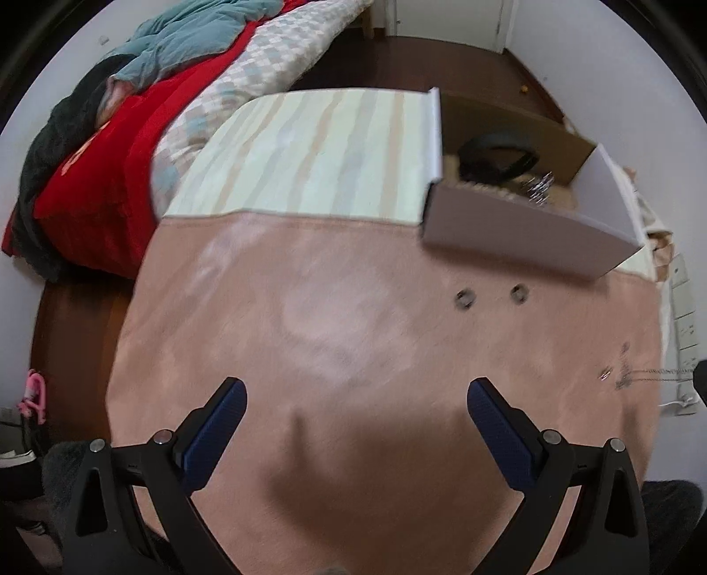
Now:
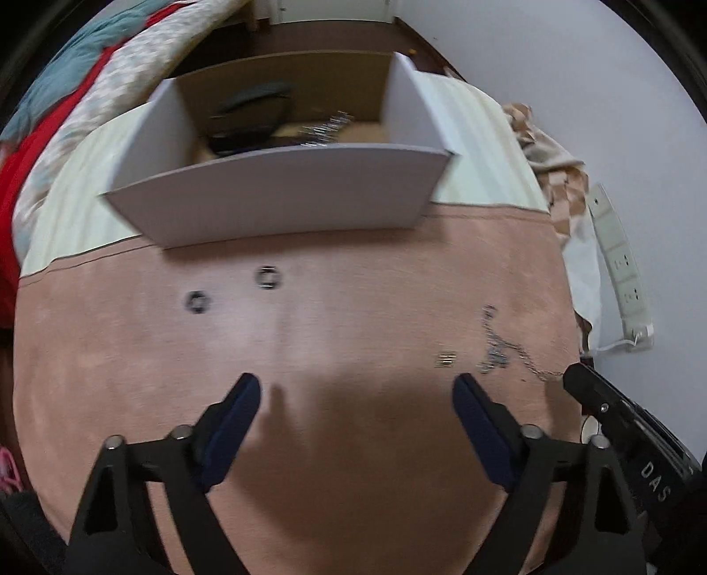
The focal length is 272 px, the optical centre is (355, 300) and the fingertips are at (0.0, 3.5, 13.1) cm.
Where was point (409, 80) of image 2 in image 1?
[609, 171]
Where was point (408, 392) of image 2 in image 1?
[583, 393]
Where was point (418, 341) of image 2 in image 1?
[592, 359]
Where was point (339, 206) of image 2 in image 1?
[573, 258]
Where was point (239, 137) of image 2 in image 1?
[482, 168]
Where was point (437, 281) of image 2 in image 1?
[603, 320]
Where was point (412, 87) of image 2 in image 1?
[612, 179]
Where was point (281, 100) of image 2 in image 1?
[525, 154]
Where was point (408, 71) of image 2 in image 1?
[608, 163]
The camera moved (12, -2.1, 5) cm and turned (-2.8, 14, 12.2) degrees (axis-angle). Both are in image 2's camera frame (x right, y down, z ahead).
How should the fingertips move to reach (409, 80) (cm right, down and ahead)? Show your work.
Match in image 1: (609, 171)
Lens distortion: too large to triangulate
Depth ≈ 12.8 cm
Right of the camera ≈ 3.4 cm
Down from the camera ≈ -14.0 cm
From the fingertips = (right, down, depth) - fingertips = (3.4, -14.0, 12.8) - (0.0, 3.5, 13.1) = (3.4, -17.5, -0.3) cm
If I closed now, would that point be between the fingertips? no
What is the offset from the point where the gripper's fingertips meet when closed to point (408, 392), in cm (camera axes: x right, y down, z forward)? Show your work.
Match in image 1: (583, 393)
Lens distortion: too large to triangulate
Depth ≈ 13.9 cm
Right of the camera ≈ 2.8 cm
Down from the camera ≈ 5.0 cm
From the fingertips = (right, down, depth) - fingertips = (2.8, 5.0, 13.9) - (0.0, 3.5, 13.1) = (2.8, 1.5, 0.8) cm
If I closed now, would that point be between the fingertips? maybe
